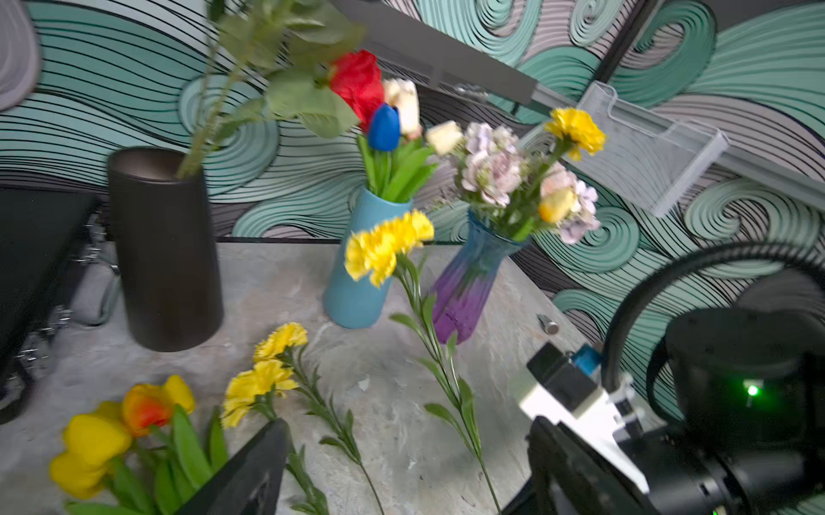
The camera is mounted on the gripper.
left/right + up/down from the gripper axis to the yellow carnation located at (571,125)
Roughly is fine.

right by 0.19 m and up by 0.07 m

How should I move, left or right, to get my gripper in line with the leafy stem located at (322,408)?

left

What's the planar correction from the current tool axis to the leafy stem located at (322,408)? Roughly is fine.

left by 0.11 m and down by 0.23 m

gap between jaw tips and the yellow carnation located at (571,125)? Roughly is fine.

about 0.37 m

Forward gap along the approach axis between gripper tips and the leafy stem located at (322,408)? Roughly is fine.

about 0.18 m

